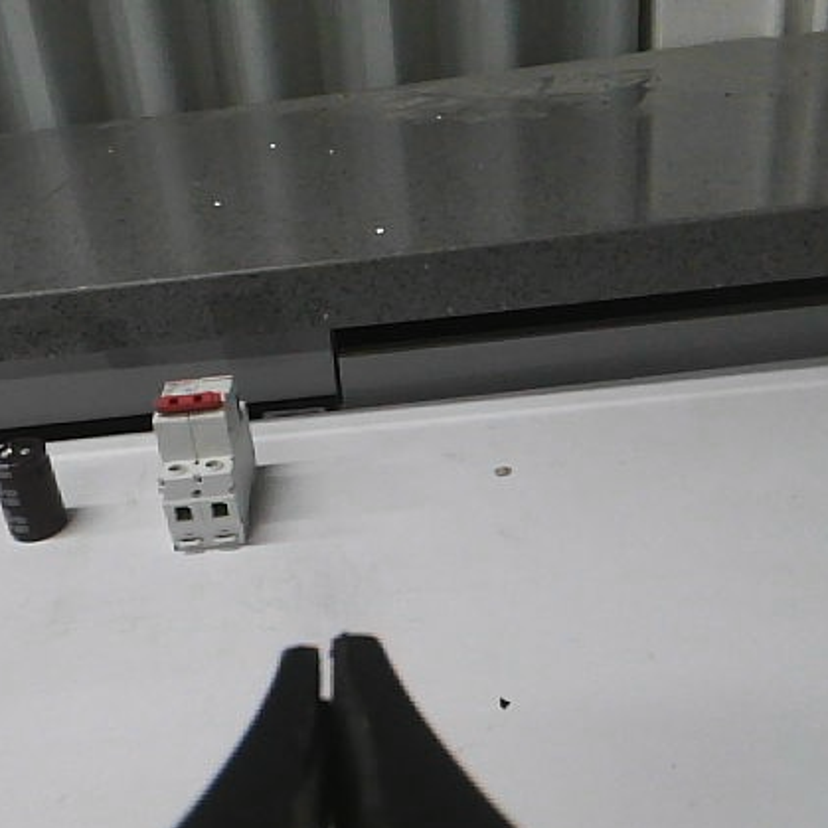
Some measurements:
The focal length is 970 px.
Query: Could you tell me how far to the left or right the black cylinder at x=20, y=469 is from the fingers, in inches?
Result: It comes to 6.0 in to the left.
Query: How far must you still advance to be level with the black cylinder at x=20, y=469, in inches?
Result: Estimated 13.5 in.
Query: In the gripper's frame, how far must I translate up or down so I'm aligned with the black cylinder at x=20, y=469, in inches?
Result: It's 4.1 in down in the gripper's frame.
